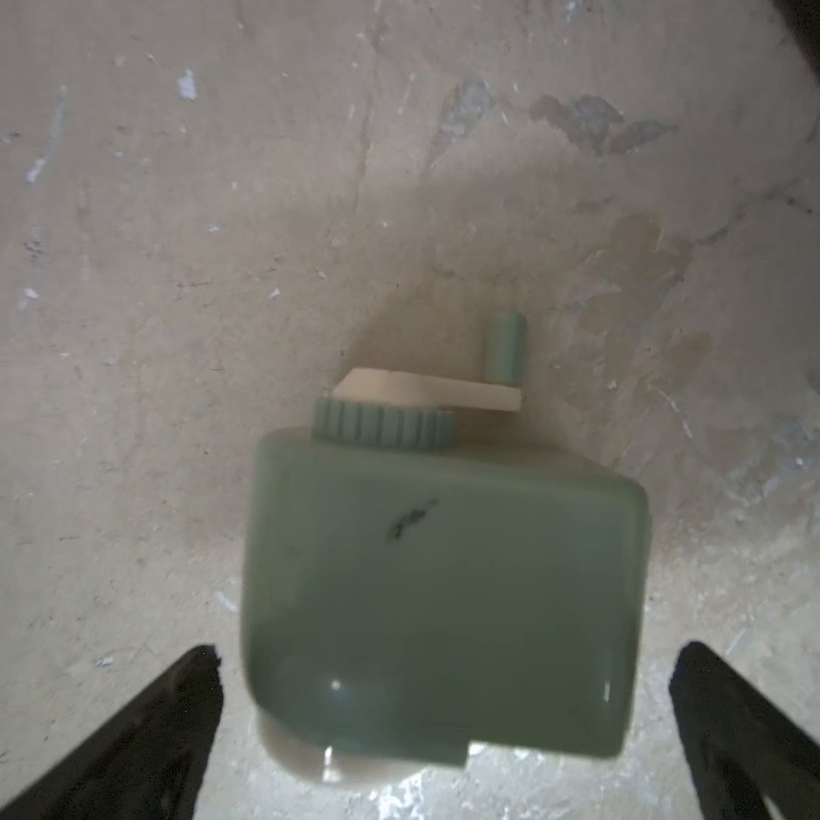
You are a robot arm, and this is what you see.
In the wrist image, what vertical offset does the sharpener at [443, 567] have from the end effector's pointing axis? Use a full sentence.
The gripper's vertical error to the sharpener at [443, 567], expressed in its own frame, is 25 millimeters up.
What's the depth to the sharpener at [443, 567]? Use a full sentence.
From the viewpoint of this photo, the sharpener at [443, 567] is 85 millimeters away.
